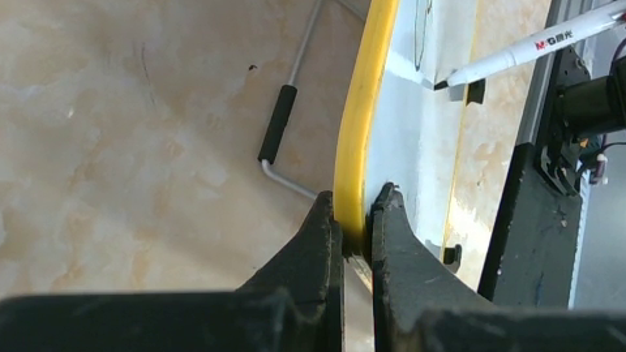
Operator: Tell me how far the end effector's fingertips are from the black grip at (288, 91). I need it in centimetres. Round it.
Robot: Approx. 19 cm
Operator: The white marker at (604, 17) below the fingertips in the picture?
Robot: No
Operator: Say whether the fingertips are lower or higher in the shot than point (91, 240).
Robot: Higher
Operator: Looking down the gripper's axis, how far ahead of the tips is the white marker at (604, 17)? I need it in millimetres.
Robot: Approx. 89 mm
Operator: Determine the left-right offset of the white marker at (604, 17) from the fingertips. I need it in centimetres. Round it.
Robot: 10 cm right
